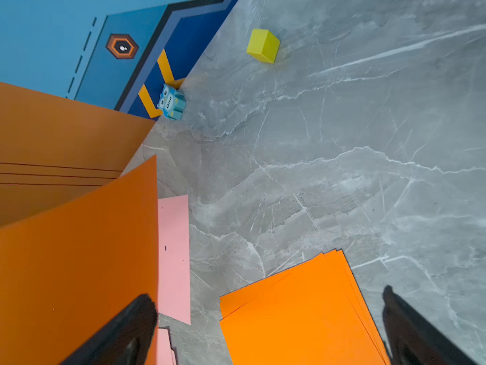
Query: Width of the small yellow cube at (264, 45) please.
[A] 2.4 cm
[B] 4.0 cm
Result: B
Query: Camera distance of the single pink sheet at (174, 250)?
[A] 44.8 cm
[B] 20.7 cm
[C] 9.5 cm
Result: A
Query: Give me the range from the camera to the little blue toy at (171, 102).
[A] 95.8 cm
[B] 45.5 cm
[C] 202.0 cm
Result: B
